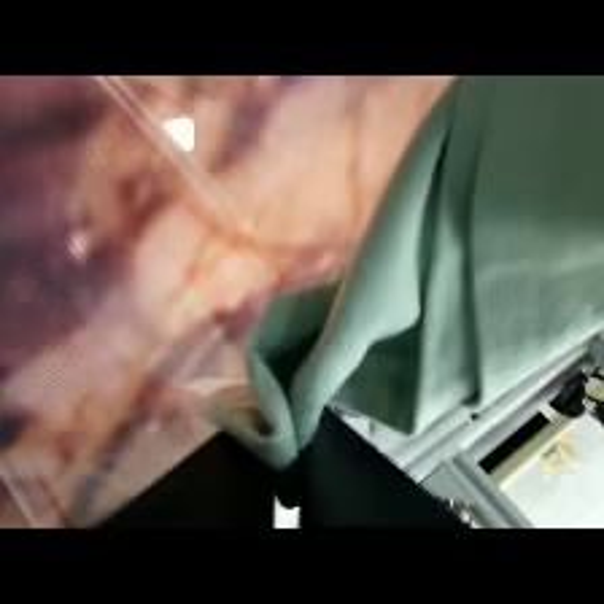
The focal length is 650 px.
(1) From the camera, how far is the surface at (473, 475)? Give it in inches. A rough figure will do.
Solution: 17 in
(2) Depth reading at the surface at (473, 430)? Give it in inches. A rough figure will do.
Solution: 17 in
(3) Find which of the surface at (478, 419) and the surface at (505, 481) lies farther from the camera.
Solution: the surface at (505, 481)
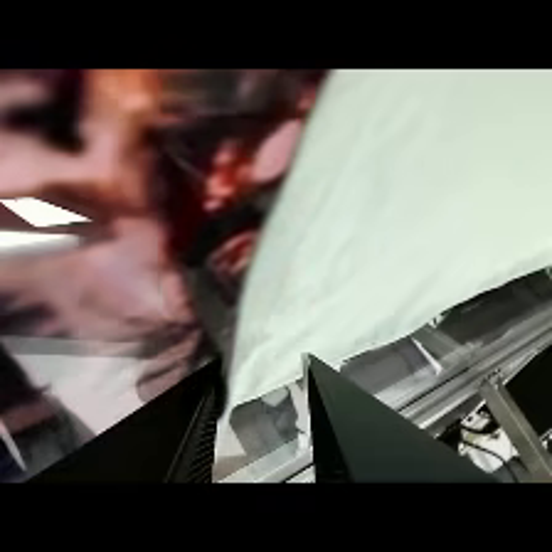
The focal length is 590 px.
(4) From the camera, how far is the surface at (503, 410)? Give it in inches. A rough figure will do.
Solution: 22 in
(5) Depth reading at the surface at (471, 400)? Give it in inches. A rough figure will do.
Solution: 22 in
